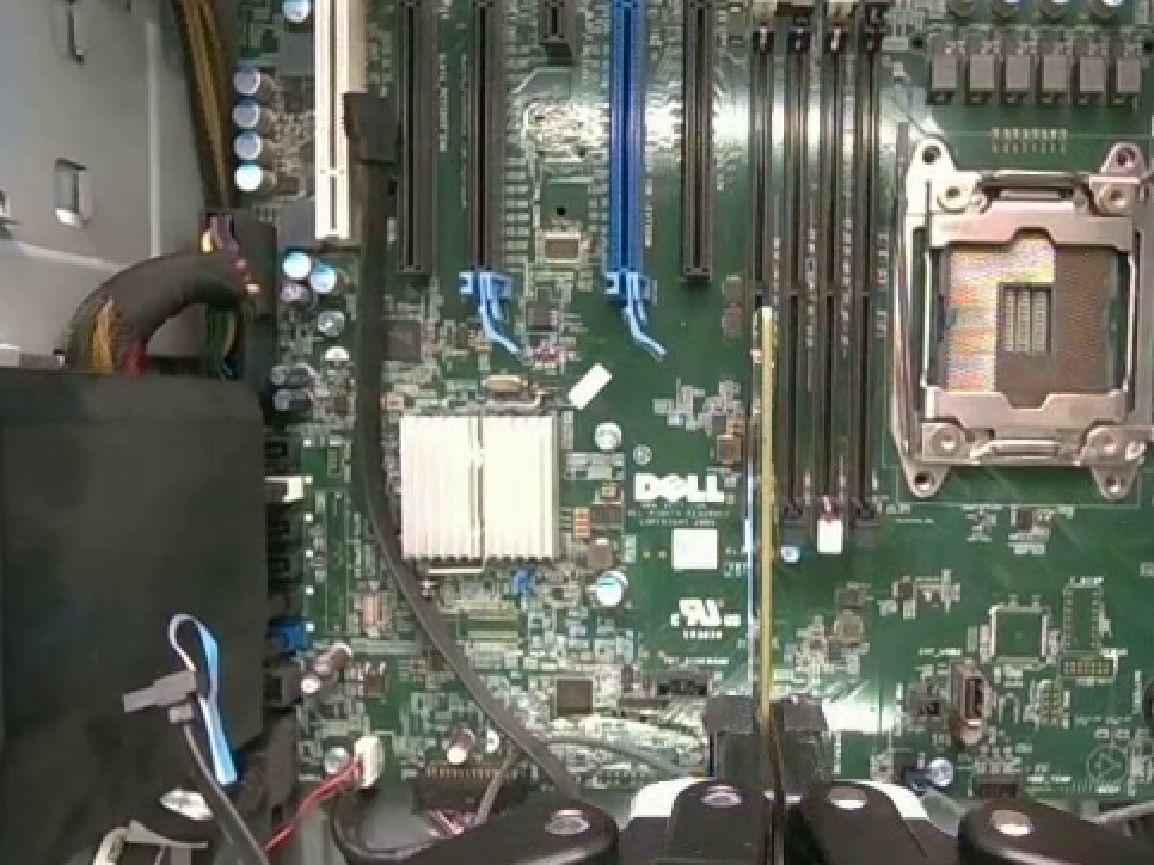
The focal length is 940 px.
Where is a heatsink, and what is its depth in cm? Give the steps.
Pixel: (481, 474)
Edge pixels: (402, 487), (557, 487)
Apparent size = 557 − 402 = 155 px
Physical size ≈ 4.6 cm
Depth = focal length × physical size ÷ apparent size = 940 × 4.6 ÷ 155 = 27.9 cm
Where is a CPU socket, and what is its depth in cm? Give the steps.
Pixel: (1028, 268)
Edge pixels: (1022, 464), (1027, 172)
Apparent size = √((1027 − 1022)² + (464 − 172)²) = 292 px
Physical size ≈ 8.4 cm
Depth = focal length × physical size ÷ apparent size = 940 × 8.4 ÷ 292 = 27.0 cm
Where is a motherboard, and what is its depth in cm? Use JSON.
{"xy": [846, 328], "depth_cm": 27.4}
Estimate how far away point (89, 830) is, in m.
0.193
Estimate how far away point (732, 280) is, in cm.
27.6
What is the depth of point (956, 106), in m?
0.272
